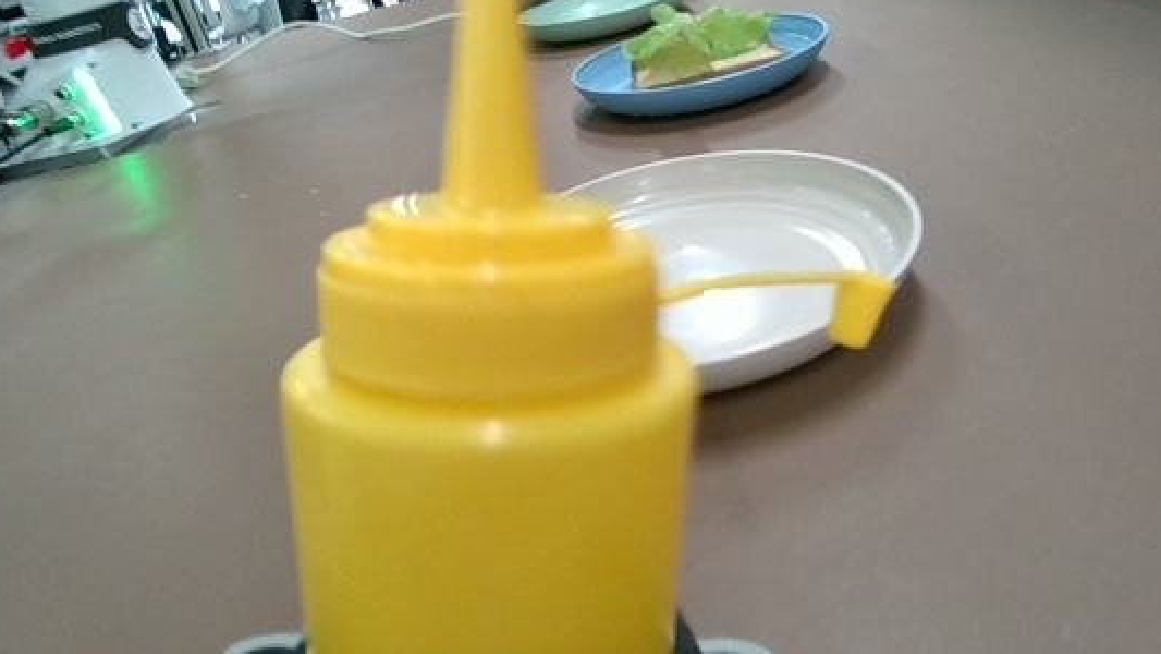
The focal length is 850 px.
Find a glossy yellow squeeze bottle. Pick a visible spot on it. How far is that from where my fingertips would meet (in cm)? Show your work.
Where the fingertips would meet: at (514, 598), depth ≈ 16.4 cm
Glossy yellow squeeze bottle: at (489, 406), depth ≈ 8.6 cm
Ahead = object depth − fingertip depth = 8.6 − 16.4 = -7.8 cm
Right of the fingertips ≈ 0.3 cm
Down from the fingertips ≈ -4.8 cm
Straight-line distance = √(ahead² + right² + down²) = √((-7.8)² + 0.3² + (-4.8)²) = 9.2 cm
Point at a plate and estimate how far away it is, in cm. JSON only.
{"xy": [741, 210], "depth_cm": 42.1}
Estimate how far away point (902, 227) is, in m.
0.344
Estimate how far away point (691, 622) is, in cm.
12.9
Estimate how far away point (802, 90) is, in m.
0.592
